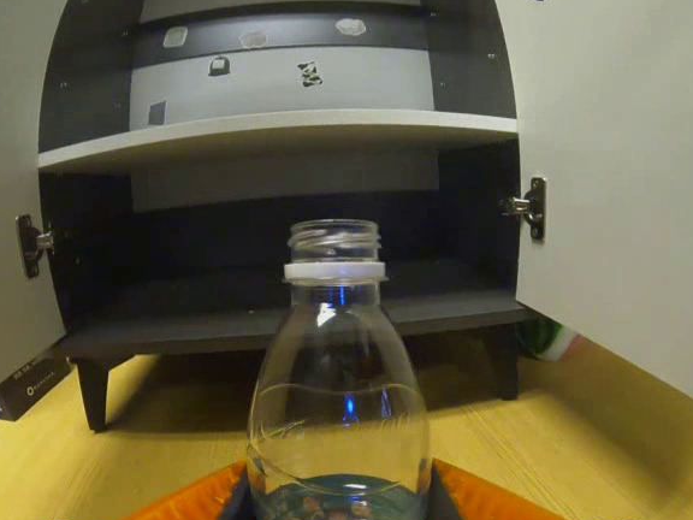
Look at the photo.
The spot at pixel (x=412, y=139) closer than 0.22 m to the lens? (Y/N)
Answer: N.
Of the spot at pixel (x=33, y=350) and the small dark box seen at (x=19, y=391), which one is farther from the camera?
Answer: The small dark box seen at (x=19, y=391).
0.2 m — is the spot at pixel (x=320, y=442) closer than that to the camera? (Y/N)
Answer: Y.
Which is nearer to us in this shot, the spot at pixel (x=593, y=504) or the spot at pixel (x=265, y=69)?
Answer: The spot at pixel (x=593, y=504).
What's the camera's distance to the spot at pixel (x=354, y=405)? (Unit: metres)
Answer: Approx. 0.097 m.
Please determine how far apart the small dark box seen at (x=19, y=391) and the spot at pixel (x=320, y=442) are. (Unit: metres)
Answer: Approx. 0.476 m.
